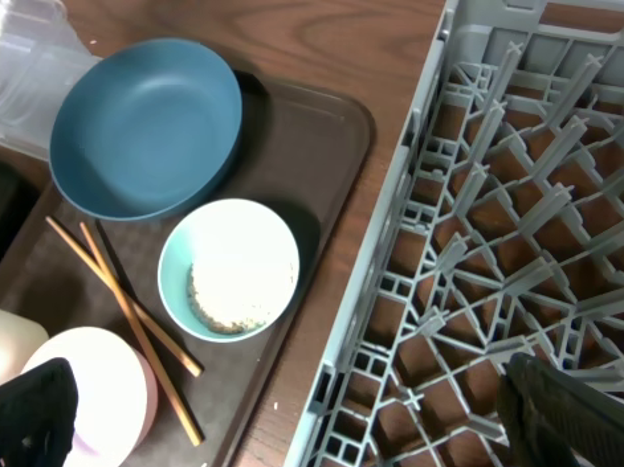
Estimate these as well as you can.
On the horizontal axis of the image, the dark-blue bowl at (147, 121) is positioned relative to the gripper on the left.
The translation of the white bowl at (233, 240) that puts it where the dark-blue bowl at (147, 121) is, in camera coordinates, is 10.4 cm left, 13.1 cm up and 8.0 cm forward.
